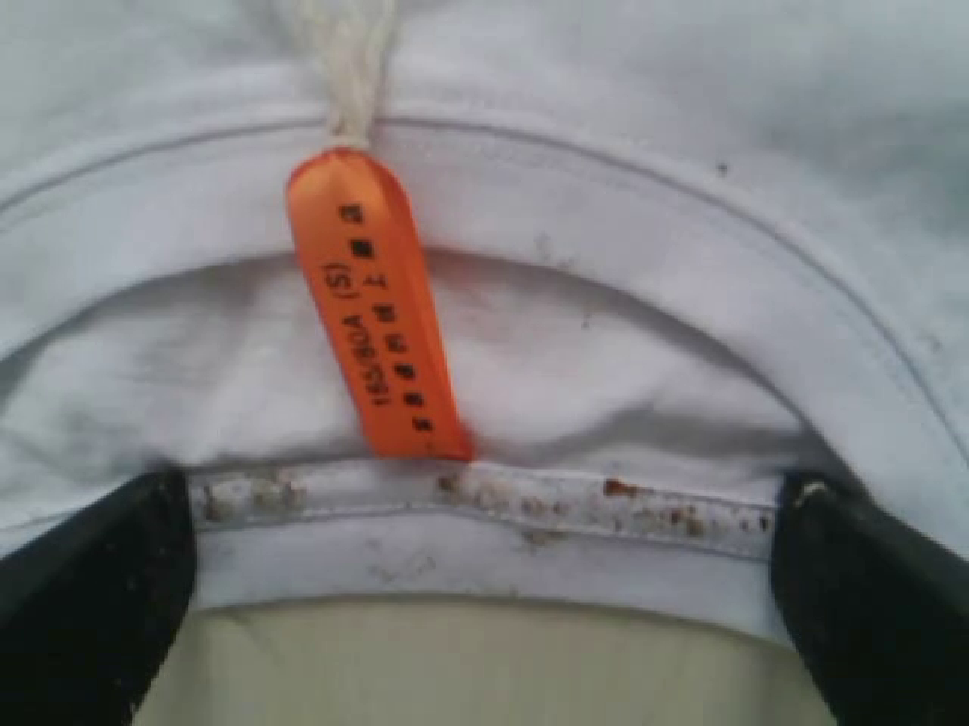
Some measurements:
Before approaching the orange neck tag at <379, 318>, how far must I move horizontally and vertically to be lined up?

You'd go 1.4 cm to the left and 4.1 cm up.

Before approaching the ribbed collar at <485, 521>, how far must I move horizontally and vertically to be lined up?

You'd go 0.1 cm to the left and 0.3 cm up.

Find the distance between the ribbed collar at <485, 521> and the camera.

It's roughly 11.6 cm from the lens.

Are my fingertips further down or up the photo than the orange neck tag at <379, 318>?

The fingertips are further down in the photo.

